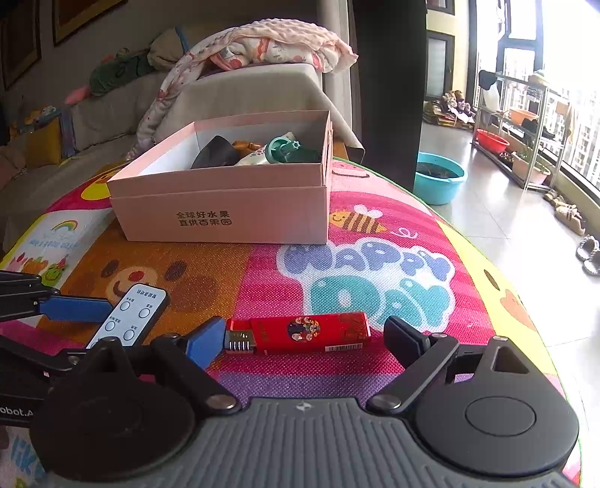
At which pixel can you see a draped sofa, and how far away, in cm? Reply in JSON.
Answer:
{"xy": [244, 90], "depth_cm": 43.4}

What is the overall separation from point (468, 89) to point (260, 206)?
3820 mm

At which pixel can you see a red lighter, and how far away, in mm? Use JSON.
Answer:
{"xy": [300, 332], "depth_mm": 143}

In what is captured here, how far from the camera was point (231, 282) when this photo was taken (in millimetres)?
199

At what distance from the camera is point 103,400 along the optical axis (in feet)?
0.147

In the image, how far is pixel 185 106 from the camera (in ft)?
1.473

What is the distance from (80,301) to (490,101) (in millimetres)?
2786

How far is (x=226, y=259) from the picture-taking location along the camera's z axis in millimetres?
218

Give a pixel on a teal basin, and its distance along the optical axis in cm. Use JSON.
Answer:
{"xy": [439, 180], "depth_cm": 116.6}

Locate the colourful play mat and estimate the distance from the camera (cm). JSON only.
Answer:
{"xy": [356, 285], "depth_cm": 18.8}

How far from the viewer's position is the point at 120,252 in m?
0.234

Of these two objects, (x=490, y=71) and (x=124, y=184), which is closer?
(x=124, y=184)

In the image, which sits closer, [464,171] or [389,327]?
[389,327]

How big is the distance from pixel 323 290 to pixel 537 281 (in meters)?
1.219

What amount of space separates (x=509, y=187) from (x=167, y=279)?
2068 millimetres

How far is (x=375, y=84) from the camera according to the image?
822 millimetres

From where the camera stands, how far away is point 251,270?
8.14 inches

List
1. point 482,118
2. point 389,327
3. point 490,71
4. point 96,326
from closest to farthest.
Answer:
point 389,327 < point 96,326 < point 490,71 < point 482,118

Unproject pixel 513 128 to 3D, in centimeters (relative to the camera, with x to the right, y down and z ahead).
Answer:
(189.5, -112.8, 181.3)

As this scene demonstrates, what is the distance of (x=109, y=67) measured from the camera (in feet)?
2.795

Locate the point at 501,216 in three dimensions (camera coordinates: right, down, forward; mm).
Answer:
(1086, -198, 1245)
